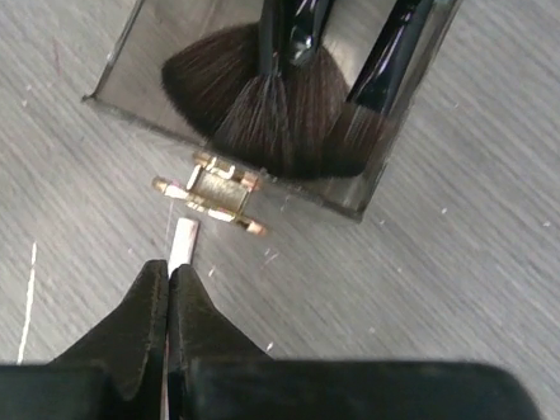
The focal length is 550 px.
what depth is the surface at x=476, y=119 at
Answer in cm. 20.7 cm
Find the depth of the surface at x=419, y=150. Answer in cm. 20.7 cm
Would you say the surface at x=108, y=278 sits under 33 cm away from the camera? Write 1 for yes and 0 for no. 1
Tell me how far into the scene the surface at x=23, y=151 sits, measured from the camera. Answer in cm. 21.2 cm
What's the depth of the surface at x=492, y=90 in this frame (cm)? 20.8 cm
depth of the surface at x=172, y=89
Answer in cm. 18.1 cm
